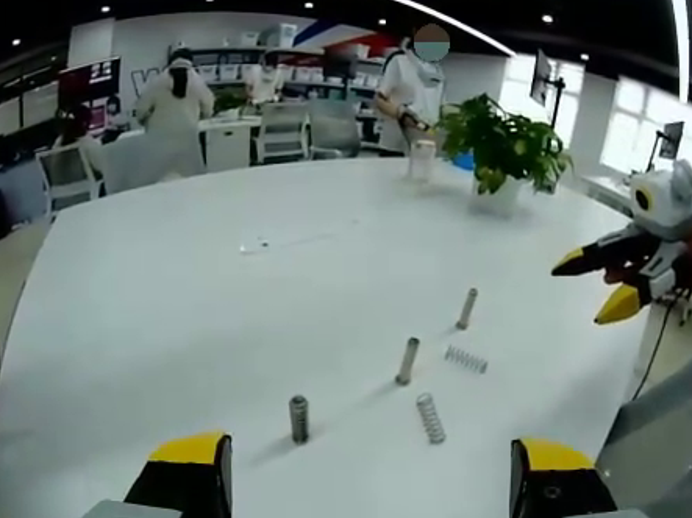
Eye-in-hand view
Operator: I need to know: is point (313, 320) over 30 cm from the camera? Answer yes or no.
Robot: yes
Operator: If I'm looking through this camera, how far away is the potted plant near (505, 144)? (in centimetres)
Robot: 74.5 cm
Operator: How far away from the viewer does point (478, 239) sit? (in centimetres)
Robot: 69.4 cm
